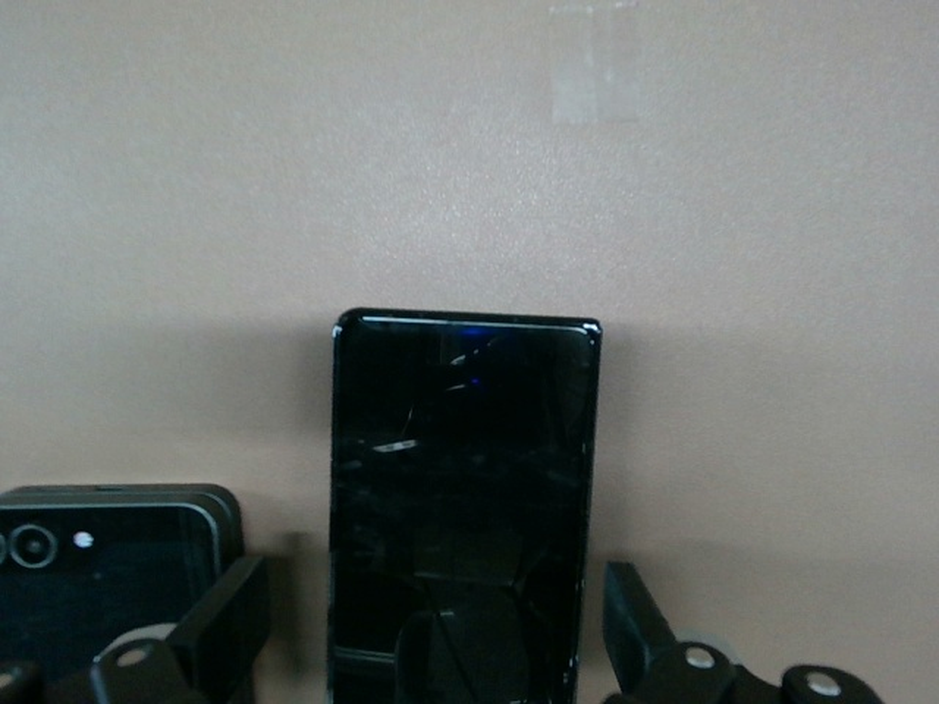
**Question:** Someone directly in front of the camera, looking back at it, wants to face the small squarish black phone at pixel (x=103, y=565). Should they turn left or right?
(A) right
(B) left
**Answer:** A

**Question:** If this photo were mirrored by mistake, on which side of the long black phone at pixel (x=462, y=484) would the small squarish black phone at pixel (x=103, y=565) appear, right or left?
(A) right
(B) left
**Answer:** A

